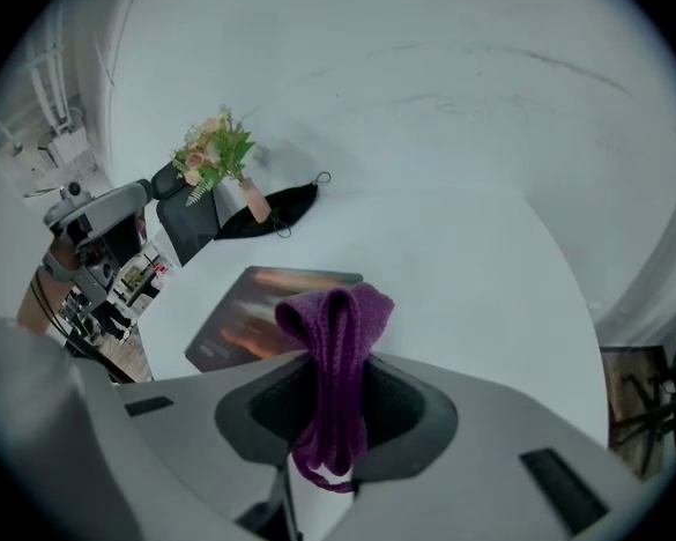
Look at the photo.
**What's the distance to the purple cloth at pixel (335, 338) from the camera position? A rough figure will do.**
That's 0.09 metres.

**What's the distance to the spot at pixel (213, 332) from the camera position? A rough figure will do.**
That's 0.24 metres.

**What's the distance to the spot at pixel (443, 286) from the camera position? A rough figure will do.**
That's 0.20 metres.

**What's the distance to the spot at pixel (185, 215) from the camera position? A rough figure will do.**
That's 0.72 metres.

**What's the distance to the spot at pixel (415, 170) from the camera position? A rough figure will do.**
That's 0.36 metres.

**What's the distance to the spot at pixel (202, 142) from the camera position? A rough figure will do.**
That's 0.26 metres.

